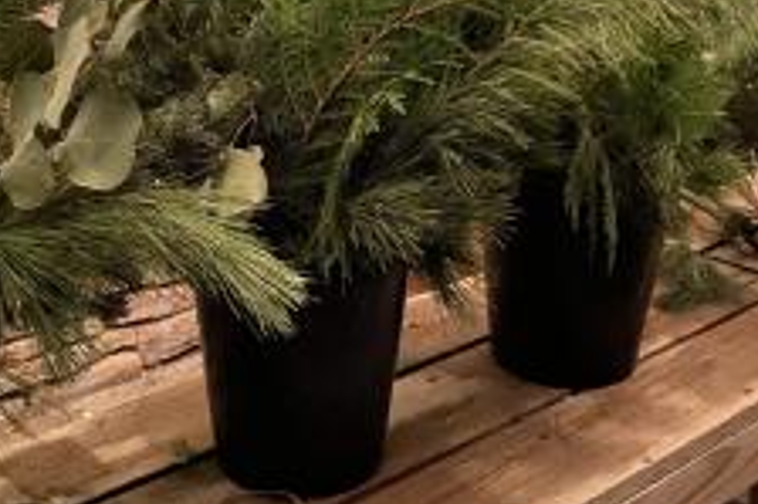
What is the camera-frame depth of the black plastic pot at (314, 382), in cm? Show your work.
Edge pixels: (328, 280), (327, 498)
Actual span parallel to the image plane ≈ 16.6 cm
Span in pixels = √((328 - 327)² + (498 - 280)²) = 218 px
Focal length ≈ 1220 px
Depth = focal length · actual span / span in pixels = 1220 · 16.6 / 218 = 92.9 cm
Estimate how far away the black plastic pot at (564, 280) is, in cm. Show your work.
Edge pixels: (557, 169), (557, 389)
Actual span parallel to the image plane ≈ 20.1 cm
Span in pixels = 389 - 169 = 220 px
Depth = focal length · actual span / span in pixels = 1220 · 20.1 / 220 = 111.5 cm
